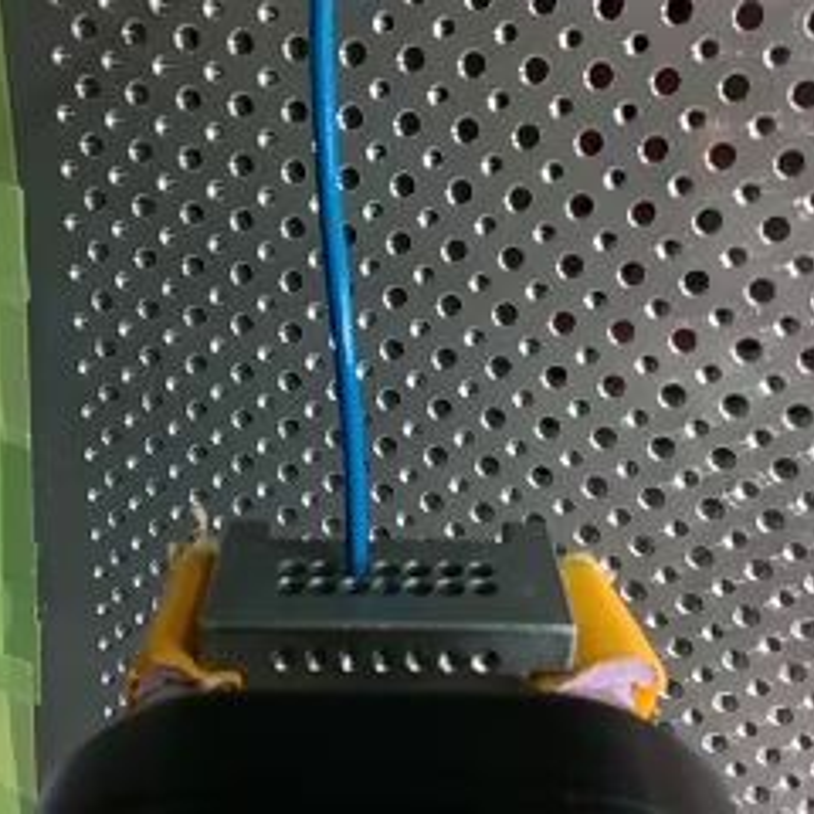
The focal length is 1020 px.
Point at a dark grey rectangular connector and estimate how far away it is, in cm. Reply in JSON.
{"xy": [452, 618], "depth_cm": 11.0}
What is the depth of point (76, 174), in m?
0.390
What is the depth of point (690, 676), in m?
0.393
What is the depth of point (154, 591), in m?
0.460
